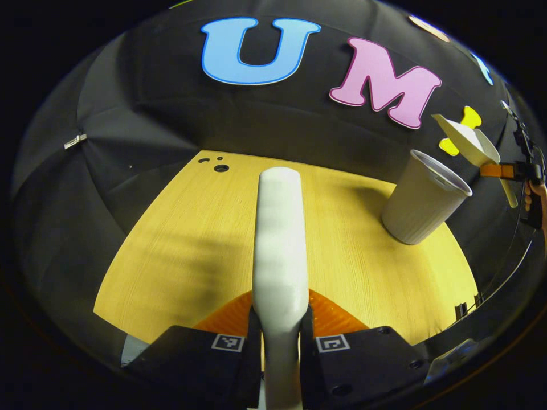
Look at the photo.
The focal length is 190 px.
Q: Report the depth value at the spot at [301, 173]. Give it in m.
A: 0.611 m.
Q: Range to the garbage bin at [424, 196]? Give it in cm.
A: The camera is 32.5 cm from the garbage bin at [424, 196].
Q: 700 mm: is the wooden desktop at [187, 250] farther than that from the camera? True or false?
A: false
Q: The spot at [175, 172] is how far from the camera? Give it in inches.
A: Close to 26.3 in.
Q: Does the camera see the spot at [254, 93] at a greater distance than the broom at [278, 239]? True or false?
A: true
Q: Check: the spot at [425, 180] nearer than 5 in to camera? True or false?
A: false
